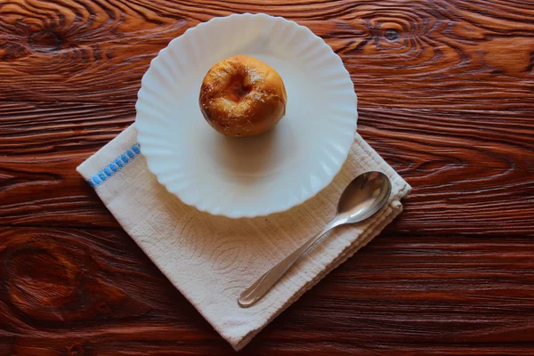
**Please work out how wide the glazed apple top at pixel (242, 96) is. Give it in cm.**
7.3 cm

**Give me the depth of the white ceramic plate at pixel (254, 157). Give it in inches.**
23.8 in

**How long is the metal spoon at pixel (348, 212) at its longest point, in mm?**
167 mm

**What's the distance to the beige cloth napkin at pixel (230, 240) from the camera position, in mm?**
598 mm

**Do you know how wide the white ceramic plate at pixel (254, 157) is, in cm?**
19.0 cm

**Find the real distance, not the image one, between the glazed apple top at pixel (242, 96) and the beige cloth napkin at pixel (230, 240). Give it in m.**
0.124 m

